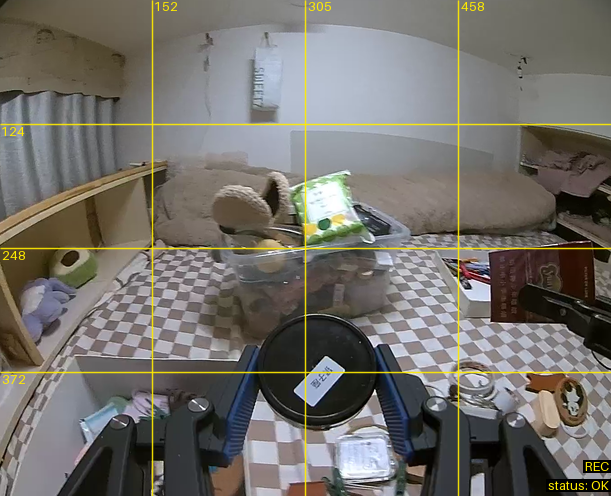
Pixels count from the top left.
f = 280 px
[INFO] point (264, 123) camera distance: 118 centimetres.
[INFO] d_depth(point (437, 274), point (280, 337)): 66 centimetres.
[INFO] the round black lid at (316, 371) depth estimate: 10 centimetres.
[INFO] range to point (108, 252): 86 centimetres.
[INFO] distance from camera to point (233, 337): 53 centimetres.
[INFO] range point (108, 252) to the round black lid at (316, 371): 107 centimetres.
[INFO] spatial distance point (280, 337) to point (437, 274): 77 centimetres.
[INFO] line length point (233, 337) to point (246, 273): 15 centimetres.
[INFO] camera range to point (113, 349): 44 centimetres.
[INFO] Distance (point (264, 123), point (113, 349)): 108 centimetres.
